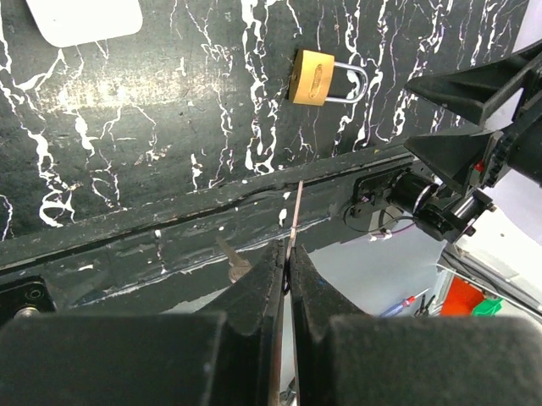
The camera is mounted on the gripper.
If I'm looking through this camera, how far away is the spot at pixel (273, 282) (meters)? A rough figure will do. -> about 0.10 m
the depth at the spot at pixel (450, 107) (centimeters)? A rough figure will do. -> about 29 cm
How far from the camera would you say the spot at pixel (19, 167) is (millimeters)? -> about 309 mm
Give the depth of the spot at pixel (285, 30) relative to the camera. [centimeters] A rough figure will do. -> about 38 cm
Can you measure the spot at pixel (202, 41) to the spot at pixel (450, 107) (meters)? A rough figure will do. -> about 0.23 m
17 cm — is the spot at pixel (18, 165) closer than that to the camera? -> no
